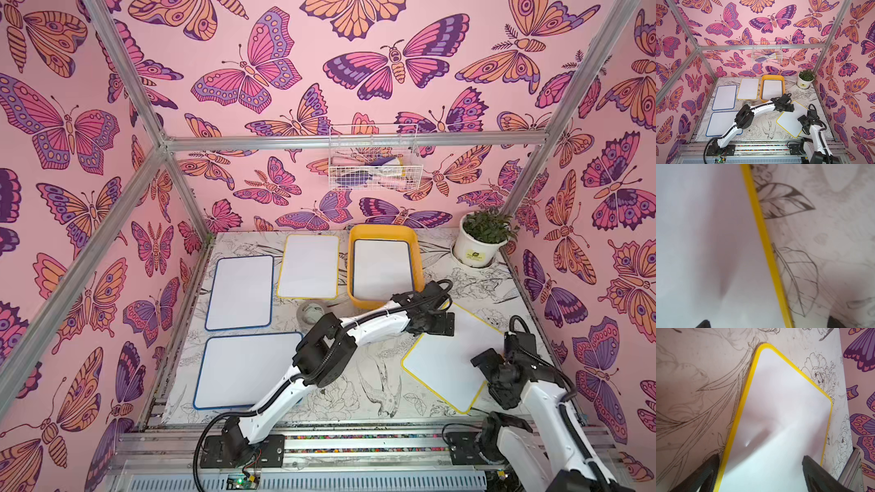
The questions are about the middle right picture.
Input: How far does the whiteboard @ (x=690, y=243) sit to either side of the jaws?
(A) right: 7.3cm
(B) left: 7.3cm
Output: B
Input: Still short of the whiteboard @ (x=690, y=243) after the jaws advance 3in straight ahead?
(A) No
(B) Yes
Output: A
